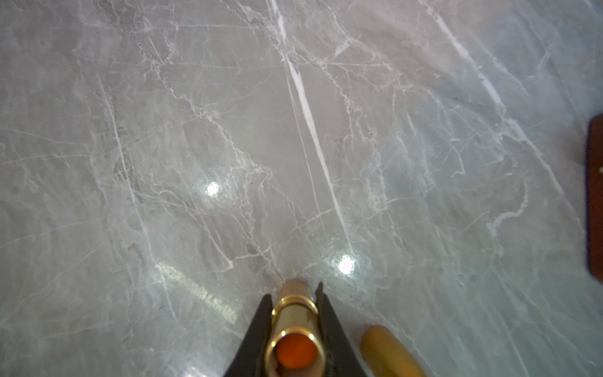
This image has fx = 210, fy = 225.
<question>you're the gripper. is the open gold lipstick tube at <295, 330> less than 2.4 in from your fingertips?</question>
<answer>Yep</answer>
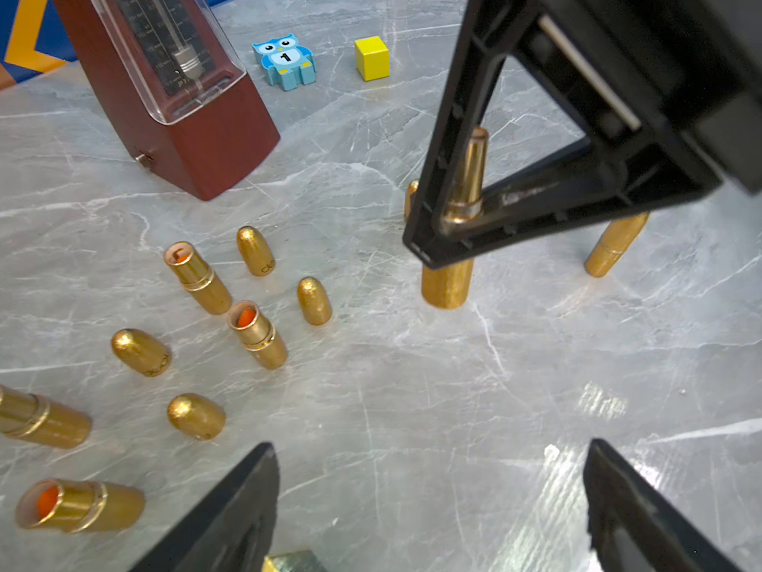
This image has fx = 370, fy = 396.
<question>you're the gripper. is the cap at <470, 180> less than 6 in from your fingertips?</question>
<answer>Yep</answer>
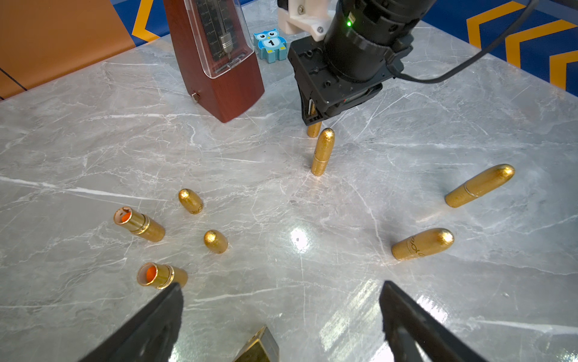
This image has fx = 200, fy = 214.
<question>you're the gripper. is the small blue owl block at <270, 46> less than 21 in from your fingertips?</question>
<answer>Yep</answer>
